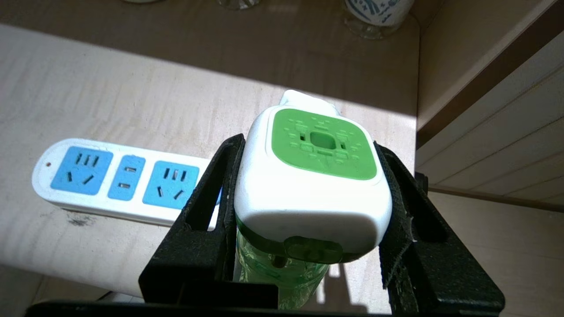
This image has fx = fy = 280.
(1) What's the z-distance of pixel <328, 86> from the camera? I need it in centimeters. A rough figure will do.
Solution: It's 29 cm away.
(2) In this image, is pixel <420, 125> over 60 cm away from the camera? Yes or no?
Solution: No.
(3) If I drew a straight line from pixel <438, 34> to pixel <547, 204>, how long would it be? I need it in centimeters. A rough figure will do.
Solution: About 102 cm, straight-line.
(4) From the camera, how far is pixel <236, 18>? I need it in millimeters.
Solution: Roughly 313 mm from the viewpoint.
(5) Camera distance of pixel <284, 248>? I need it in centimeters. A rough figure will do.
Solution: 8 cm from the camera.
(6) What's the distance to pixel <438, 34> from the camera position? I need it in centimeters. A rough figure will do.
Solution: 28 cm or so.
